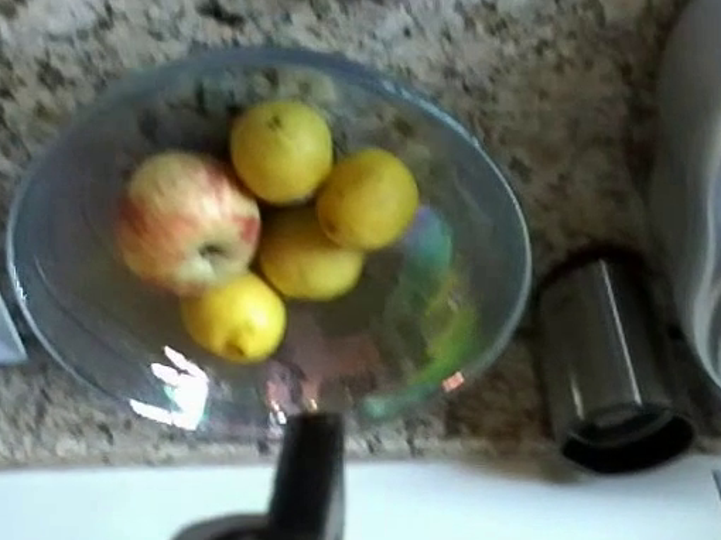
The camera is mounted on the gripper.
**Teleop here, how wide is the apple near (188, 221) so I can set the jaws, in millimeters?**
~83 millimeters

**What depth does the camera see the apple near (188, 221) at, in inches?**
~23.6 inches

